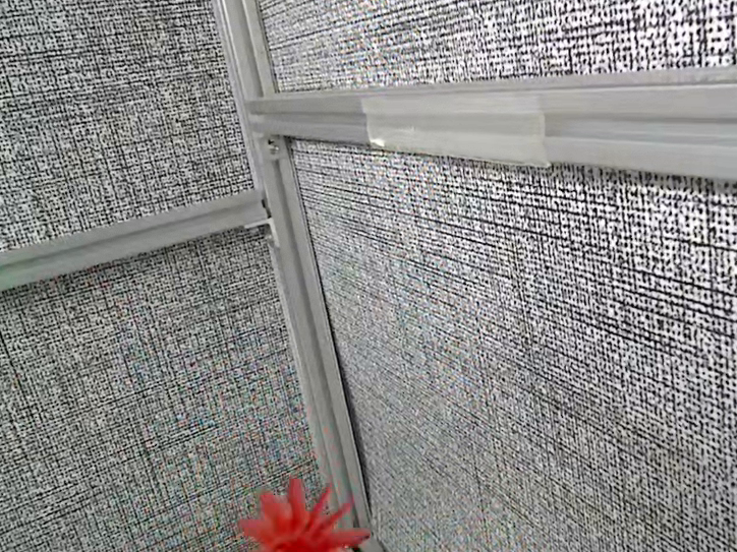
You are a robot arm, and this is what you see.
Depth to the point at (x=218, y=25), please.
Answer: Estimated at 72.0 centimetres.
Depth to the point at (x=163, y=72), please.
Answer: Estimated at 71.3 centimetres.
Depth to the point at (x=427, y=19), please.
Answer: Estimated at 42.5 centimetres.
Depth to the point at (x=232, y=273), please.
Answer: Estimated at 77.1 centimetres.
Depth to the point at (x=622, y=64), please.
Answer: Estimated at 28.2 centimetres.
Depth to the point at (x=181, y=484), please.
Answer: Estimated at 78.5 centimetres.
